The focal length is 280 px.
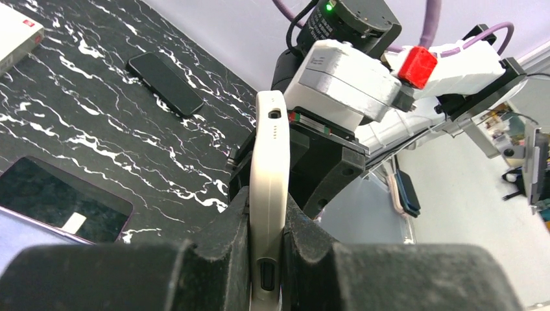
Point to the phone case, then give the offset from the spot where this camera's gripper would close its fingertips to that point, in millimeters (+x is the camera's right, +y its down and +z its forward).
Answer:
(269, 149), offset (2, -21, -57)

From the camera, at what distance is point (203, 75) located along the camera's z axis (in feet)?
2.118

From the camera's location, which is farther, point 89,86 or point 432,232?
point 432,232

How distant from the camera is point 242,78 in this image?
74.3cm

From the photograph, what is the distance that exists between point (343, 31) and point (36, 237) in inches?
14.92

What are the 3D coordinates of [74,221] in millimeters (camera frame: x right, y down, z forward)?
(-237, 77, 337)

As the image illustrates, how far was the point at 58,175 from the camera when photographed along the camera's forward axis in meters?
0.353

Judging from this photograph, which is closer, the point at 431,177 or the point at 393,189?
the point at 393,189

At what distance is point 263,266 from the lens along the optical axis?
0.317 ft

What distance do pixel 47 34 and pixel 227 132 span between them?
1.123 ft

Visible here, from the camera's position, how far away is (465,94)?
0.407m

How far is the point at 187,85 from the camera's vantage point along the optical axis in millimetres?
580

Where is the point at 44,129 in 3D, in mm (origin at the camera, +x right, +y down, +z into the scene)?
(-305, -38, 374)

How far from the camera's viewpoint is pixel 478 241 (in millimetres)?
2029

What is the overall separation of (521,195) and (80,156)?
105.20 inches

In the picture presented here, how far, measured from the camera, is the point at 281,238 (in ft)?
0.306

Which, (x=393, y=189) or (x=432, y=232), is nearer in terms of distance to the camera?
(x=393, y=189)

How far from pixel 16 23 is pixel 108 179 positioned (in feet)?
0.827
